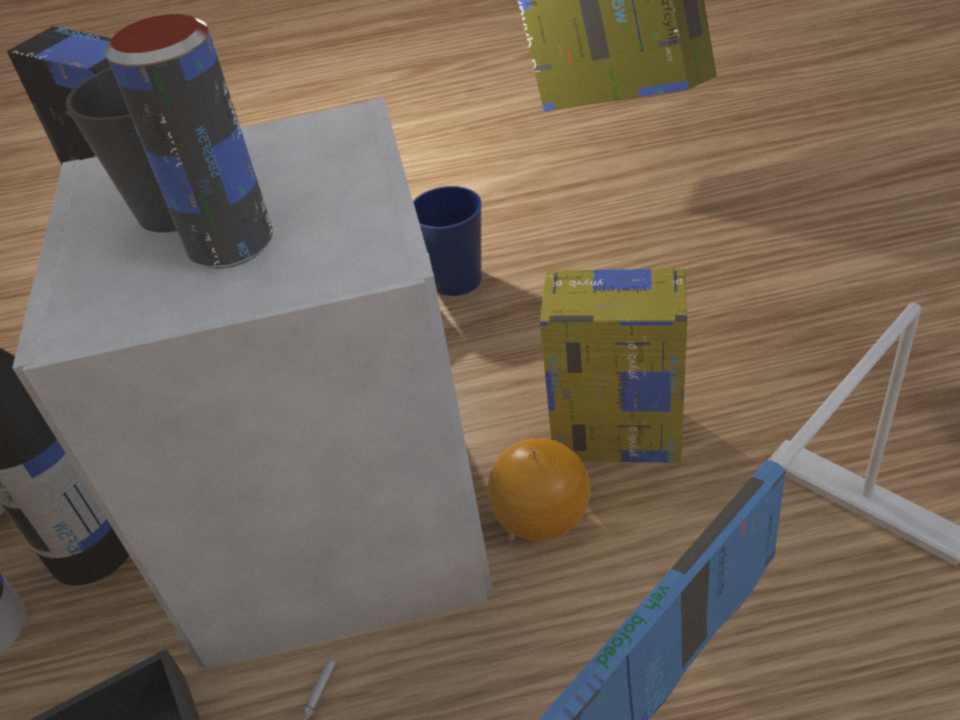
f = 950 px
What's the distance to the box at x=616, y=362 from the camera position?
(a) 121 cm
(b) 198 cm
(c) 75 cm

(c)

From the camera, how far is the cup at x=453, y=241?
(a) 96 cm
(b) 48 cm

(a)

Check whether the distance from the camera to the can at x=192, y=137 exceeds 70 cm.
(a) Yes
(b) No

(b)

